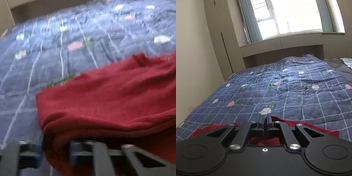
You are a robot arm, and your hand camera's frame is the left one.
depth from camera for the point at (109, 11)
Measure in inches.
I'd say 30.8 inches.
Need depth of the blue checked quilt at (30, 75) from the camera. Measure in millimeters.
Roughly 350 millimeters.
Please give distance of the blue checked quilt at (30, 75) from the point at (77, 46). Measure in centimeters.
Approximately 15.3 centimeters.
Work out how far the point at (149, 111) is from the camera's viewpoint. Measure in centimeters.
Estimated at 17.4 centimeters.
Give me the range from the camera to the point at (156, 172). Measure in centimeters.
About 7.0 centimeters.
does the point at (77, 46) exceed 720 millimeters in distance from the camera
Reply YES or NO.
NO
